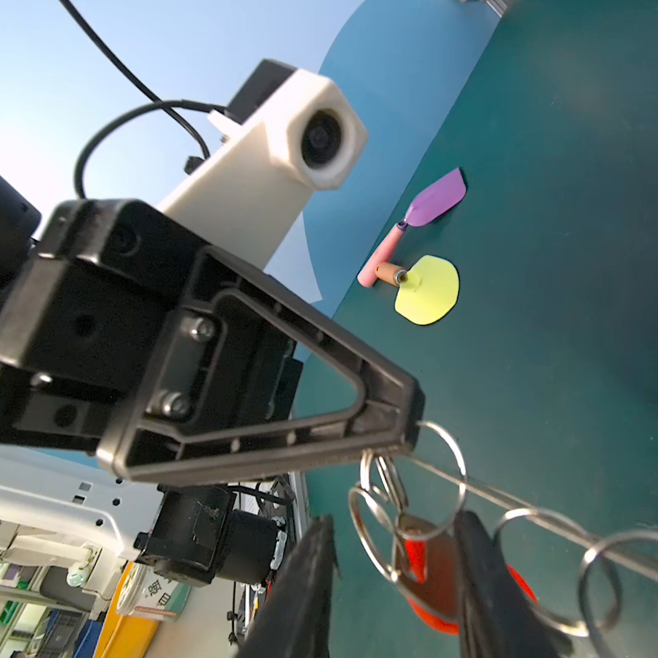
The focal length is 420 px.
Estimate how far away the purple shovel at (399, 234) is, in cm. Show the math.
True size ≈ 19.4 cm
Opposite edges: (358, 275), (462, 175)
Apparent size = √((462 − 358)² + (275 − 175)²) = 144 px
Depth = focal length × true size ÷ apparent size = 420 × 19.4 ÷ 144 = 56.6 cm
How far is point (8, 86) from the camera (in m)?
0.55
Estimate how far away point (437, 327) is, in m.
0.42
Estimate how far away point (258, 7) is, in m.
0.61
